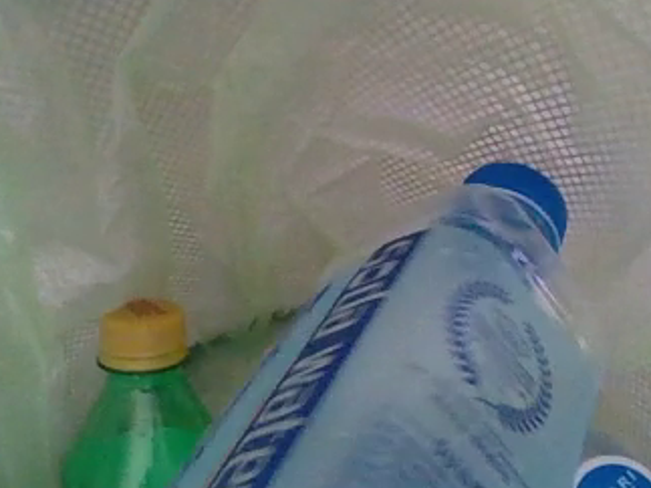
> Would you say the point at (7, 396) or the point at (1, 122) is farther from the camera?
The point at (7, 396).
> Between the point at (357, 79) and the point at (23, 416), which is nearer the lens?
The point at (357, 79).
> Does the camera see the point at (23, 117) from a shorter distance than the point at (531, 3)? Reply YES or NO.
NO.
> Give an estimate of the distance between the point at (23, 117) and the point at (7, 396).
Approx. 0.100 m.
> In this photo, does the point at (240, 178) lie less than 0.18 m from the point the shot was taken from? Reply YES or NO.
NO.
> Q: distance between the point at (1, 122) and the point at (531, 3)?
Approx. 0.122 m.
